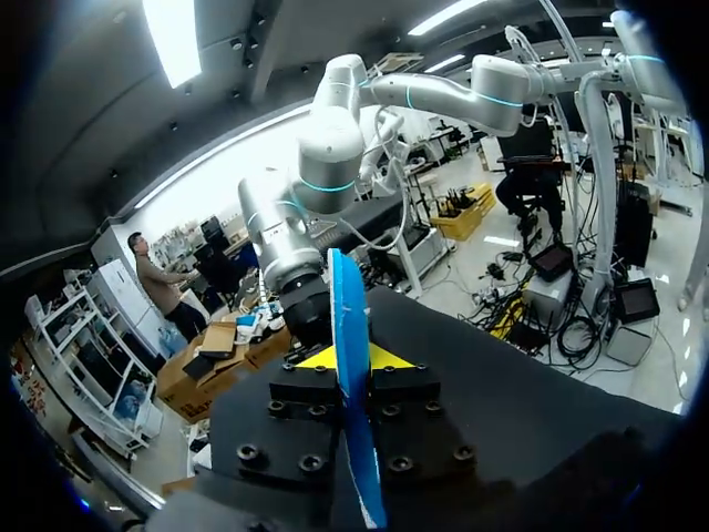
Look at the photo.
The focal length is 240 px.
Question: Depth estimate for the spot at <228, 378>, please. Report lengths in m. A rough figure will do.
Answer: 1.1 meters

Question: If you measured from the camera, would the spot at <348, 249> or the insole at pixel <346, 300> be closer?
Answer: the insole at pixel <346, 300>

Question: Range to the spot at <207, 94>? Report lengths in m. A rough figure will do.
Answer: 2.5 meters

Question: What depth would a depth sensor at the camera report for the spot at <274, 245>? Report lengths in m. A rough figure will do.
Answer: 0.3 meters

Question: camera to the spot at <410, 217> distance pls
Report lengths in m. A rough figure will do.
Answer: 2.0 meters

Question: How far is the spot at <351, 214> from where the picture was taken? Report lengths in m. A rough figure will do.
Answer: 1.6 meters

Question: Tell me the distance from the viewpoint to the spot at <201, 156>. Report lengths in m. A rough figure will do.
Answer: 3.3 meters

